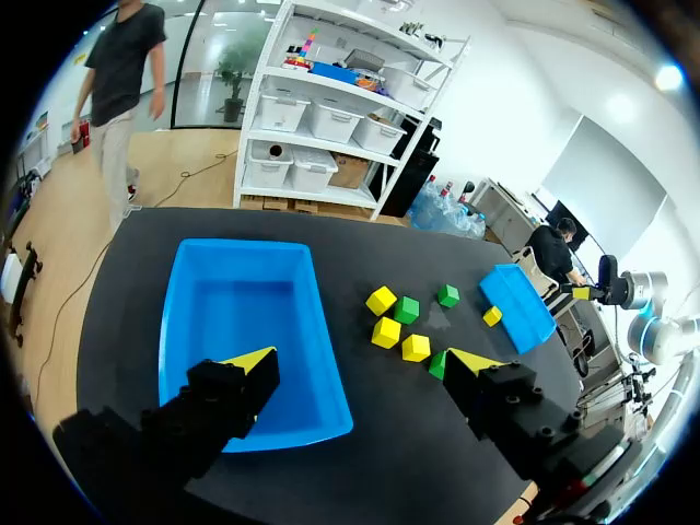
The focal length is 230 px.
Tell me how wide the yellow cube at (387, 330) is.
0.037 m
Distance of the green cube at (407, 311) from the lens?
0.346 m
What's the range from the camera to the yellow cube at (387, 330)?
0.306 m
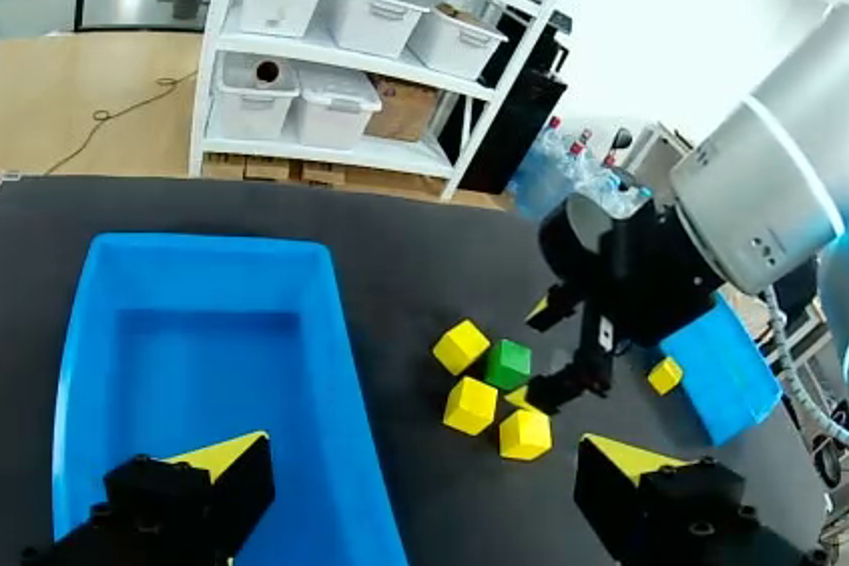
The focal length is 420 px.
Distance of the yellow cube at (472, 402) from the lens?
0.307 m
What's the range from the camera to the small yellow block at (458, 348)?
0.342 m
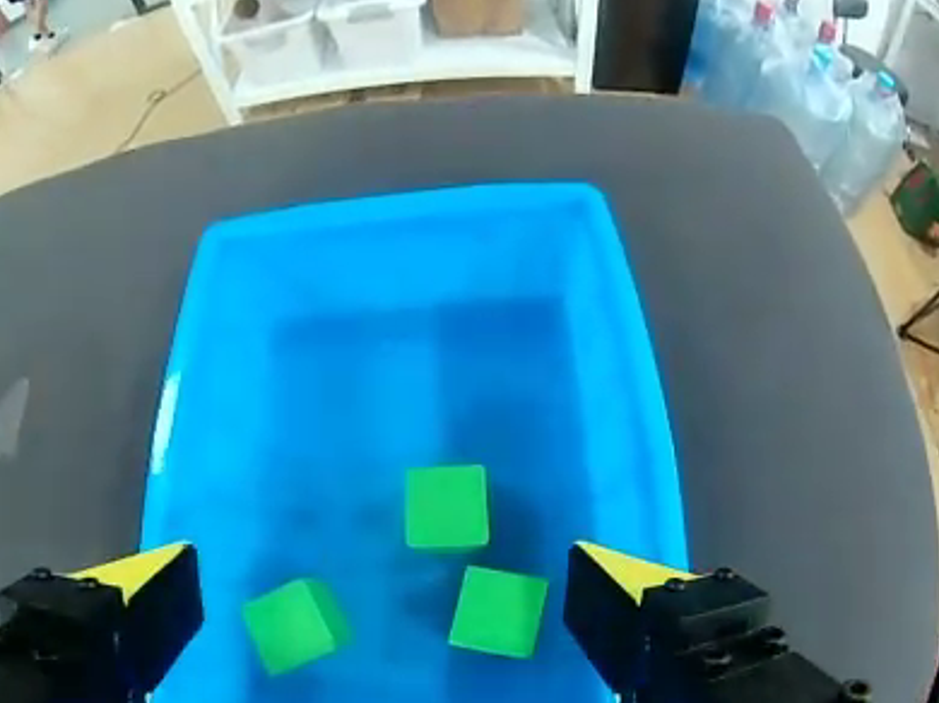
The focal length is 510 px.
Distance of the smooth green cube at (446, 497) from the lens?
0.178 m
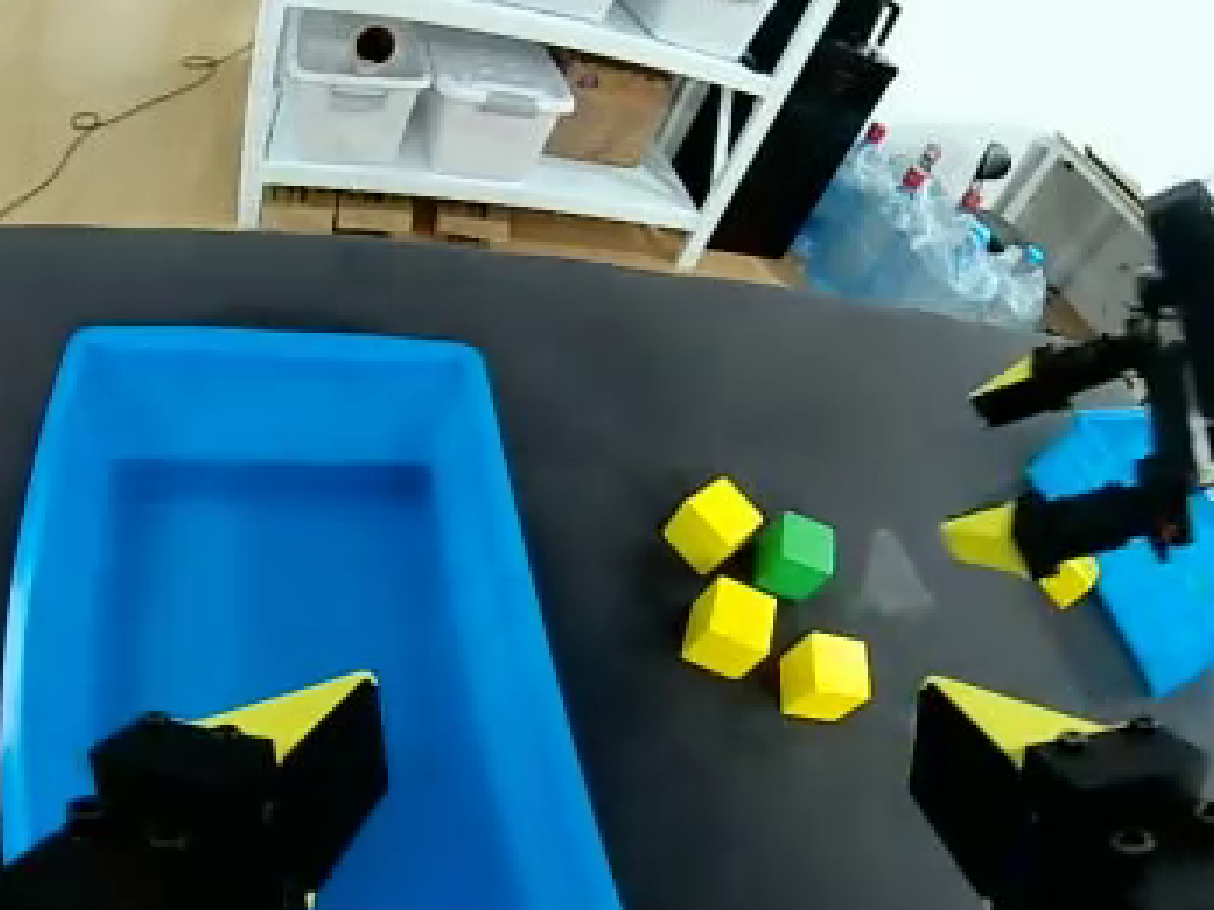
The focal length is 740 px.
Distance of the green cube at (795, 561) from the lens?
0.346 m
